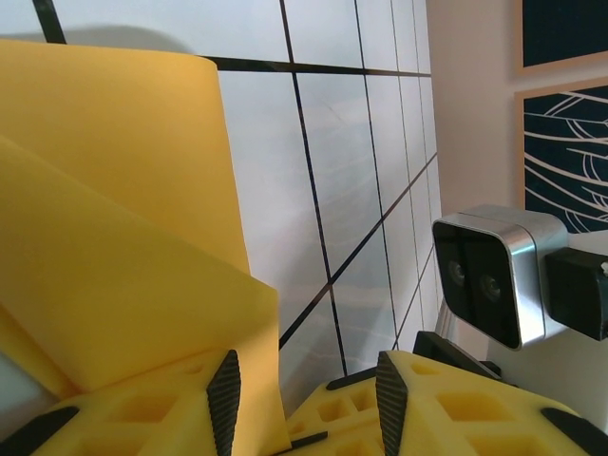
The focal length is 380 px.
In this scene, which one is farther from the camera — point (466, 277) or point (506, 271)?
point (466, 277)

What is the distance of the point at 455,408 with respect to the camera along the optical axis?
7.0 cm

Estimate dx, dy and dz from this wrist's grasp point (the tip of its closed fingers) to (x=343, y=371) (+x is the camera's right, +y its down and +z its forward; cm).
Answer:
(2.0, 4.1, 10.5)

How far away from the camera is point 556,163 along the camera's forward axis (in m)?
0.531

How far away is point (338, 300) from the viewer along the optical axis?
0.643 ft

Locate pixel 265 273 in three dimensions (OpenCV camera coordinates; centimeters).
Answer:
(-1.3, 1.5, 13.6)

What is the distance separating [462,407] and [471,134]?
0.561m

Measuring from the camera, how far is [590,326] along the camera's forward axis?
4.45 inches

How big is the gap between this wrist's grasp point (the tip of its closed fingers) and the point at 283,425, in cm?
4.0

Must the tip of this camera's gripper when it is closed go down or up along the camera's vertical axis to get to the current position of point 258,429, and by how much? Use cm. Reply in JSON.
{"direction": "down", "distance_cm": 2.6}

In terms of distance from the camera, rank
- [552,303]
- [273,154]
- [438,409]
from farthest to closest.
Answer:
[273,154] > [552,303] > [438,409]

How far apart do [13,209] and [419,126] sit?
399 mm

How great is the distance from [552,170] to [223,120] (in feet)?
1.882

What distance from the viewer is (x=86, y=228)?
0.223 feet

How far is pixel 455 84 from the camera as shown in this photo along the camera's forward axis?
54.0 centimetres

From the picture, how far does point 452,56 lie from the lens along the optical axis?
0.530 meters

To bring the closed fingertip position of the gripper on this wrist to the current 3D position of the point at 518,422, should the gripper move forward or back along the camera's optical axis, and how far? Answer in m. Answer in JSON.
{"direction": "back", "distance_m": 0.035}

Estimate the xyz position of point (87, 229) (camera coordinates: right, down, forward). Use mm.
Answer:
(-39, 0, 68)

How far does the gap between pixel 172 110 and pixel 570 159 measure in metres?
0.596

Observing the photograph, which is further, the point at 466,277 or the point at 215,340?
the point at 466,277

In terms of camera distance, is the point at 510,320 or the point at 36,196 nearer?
the point at 36,196

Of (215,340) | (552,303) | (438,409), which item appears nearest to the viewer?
(438,409)

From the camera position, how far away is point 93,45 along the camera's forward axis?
0.079 m

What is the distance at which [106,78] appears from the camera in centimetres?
7.9

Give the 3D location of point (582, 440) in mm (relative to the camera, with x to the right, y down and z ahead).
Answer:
(41, 31, 54)

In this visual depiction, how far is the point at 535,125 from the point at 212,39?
1.811 feet

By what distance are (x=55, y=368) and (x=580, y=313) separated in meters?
0.137
